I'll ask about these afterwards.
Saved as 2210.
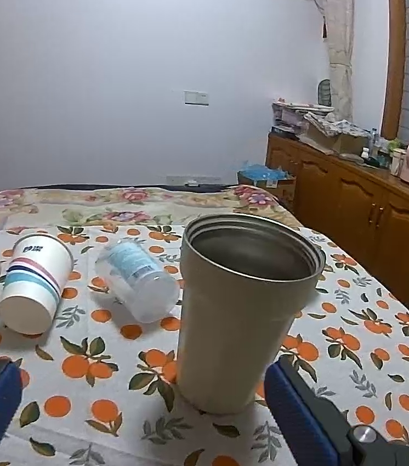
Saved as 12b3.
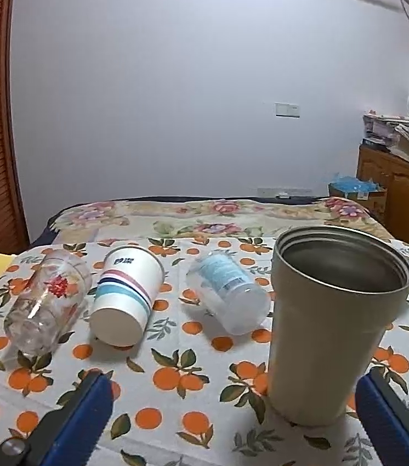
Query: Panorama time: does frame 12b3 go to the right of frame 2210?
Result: no
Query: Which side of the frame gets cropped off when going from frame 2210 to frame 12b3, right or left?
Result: right
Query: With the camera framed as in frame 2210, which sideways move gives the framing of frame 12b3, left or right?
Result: left
